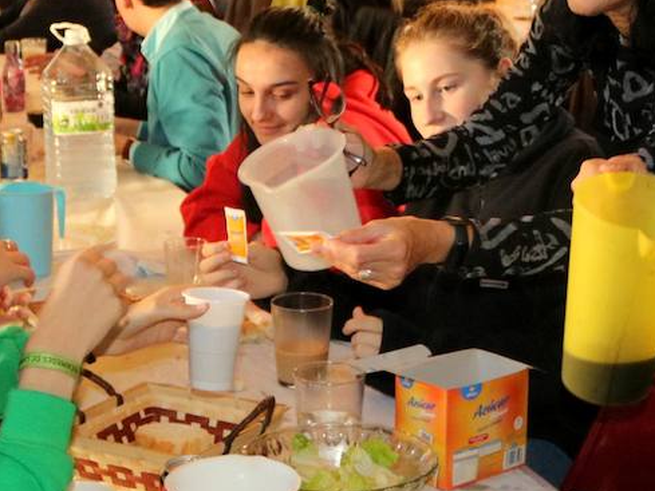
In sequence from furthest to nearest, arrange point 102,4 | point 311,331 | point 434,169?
point 102,4 → point 434,169 → point 311,331

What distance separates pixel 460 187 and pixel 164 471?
109cm

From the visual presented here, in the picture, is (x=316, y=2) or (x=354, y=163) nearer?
(x=354, y=163)

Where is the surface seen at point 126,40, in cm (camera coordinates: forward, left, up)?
(590, 78, 80)

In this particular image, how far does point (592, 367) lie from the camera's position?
1972 millimetres

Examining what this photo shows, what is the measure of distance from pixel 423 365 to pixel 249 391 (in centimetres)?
36

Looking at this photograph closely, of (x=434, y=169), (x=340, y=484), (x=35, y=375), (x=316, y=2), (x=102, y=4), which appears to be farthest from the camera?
(x=102, y=4)

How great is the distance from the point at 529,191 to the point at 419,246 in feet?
1.88

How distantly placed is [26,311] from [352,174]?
24.3 inches

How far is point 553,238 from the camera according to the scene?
7.75ft

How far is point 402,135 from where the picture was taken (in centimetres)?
381

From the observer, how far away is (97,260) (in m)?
1.73

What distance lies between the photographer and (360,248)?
2242 mm

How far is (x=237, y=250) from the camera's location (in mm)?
2797

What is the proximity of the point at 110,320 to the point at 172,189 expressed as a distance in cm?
243

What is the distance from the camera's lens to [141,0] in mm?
4850

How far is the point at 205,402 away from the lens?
2235mm

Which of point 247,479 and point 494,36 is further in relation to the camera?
point 494,36

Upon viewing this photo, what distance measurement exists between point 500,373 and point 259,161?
595mm

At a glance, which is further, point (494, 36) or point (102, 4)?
point (102, 4)

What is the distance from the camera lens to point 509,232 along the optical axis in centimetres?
237

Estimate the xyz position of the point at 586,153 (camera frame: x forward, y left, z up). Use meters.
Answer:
(2.81, -0.48, 0.17)

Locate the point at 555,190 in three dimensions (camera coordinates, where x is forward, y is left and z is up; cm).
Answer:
(279, -42, 10)
